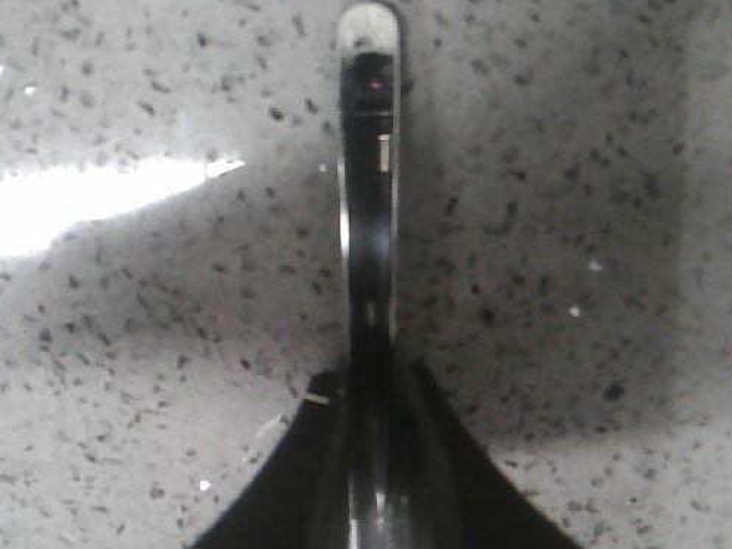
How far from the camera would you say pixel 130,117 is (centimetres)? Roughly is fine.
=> 11
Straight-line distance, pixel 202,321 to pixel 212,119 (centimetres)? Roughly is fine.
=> 3
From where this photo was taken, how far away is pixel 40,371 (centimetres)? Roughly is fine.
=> 12
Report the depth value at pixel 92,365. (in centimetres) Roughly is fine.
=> 12
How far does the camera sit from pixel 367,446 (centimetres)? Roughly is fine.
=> 13
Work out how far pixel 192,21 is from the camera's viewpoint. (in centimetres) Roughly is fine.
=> 10
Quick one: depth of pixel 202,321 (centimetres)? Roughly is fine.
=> 12
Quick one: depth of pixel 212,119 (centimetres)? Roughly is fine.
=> 11
